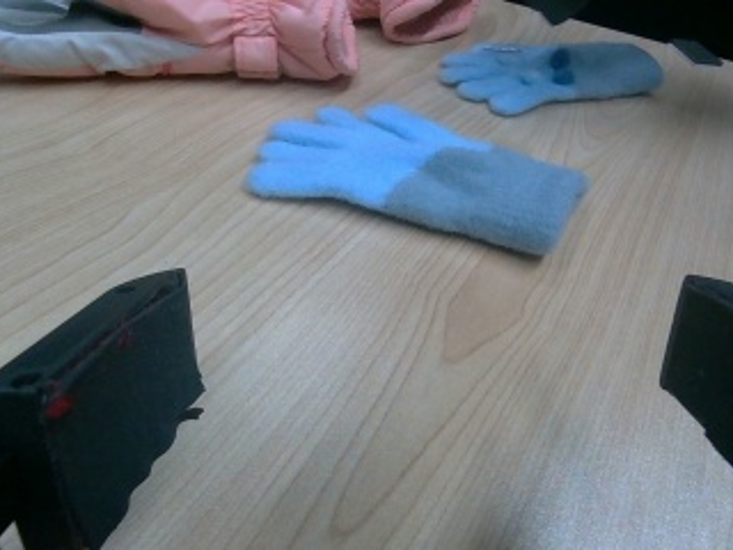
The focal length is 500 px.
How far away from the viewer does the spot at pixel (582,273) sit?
Somewhere near 18.4cm.
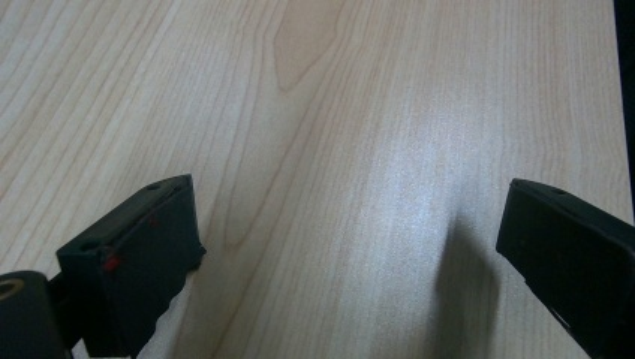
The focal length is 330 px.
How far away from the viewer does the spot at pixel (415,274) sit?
Somewhere near 9.9cm.
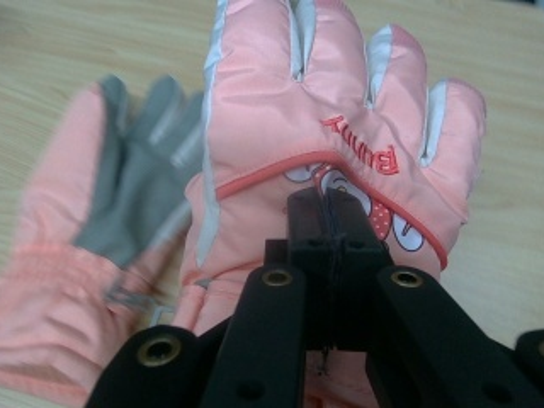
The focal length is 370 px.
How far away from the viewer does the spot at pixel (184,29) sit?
Somewhere near 35.5cm.
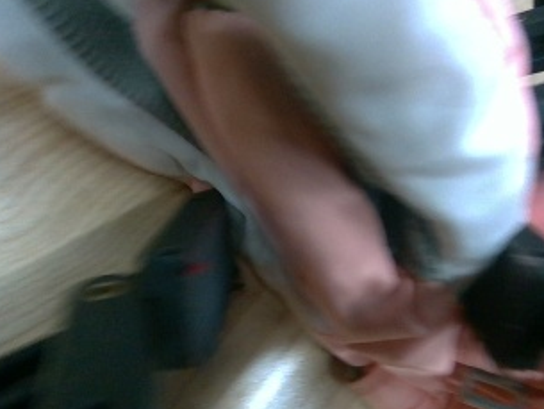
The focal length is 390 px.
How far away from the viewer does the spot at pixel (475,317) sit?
Somewhere near 7.4cm.
